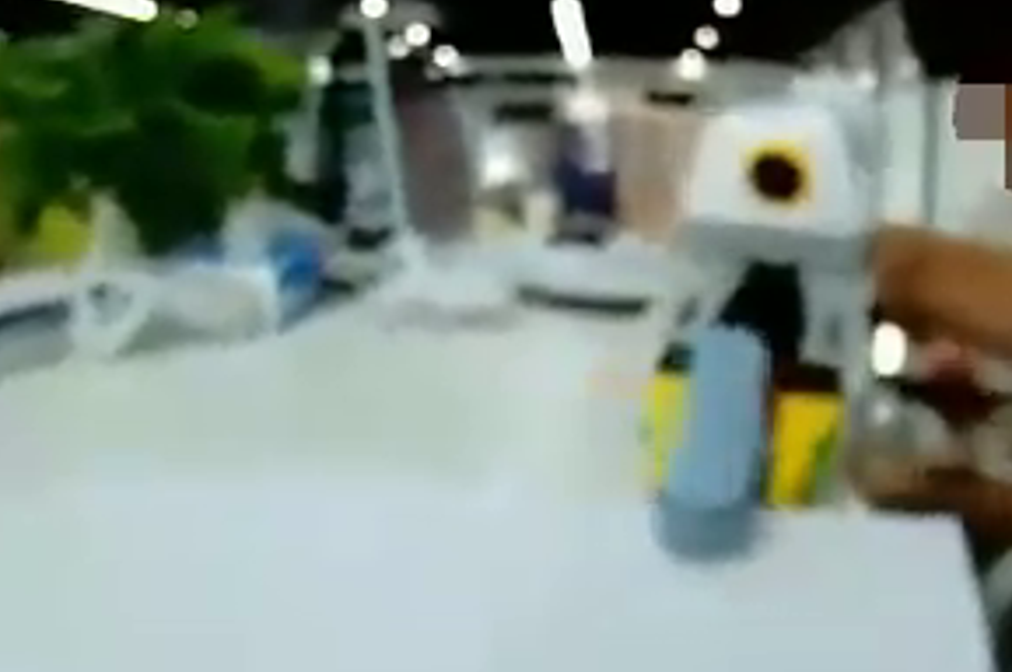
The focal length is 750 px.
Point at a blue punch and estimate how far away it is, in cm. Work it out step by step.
Pixel: (709, 498)
Edges: (680, 440), (763, 450)
Span in the image = √((763 − 680)² + (450 − 440)²) = 84 px
True span ≈ 2.3 cm
Distance = focal length × true span ÷ span in the image = 750 × 2.3 ÷ 84 = 20.5 cm
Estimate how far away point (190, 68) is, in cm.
48.6
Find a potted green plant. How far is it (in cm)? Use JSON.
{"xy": [159, 120], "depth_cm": 44.4}
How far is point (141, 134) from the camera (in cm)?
43.9
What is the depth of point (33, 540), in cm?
20.3
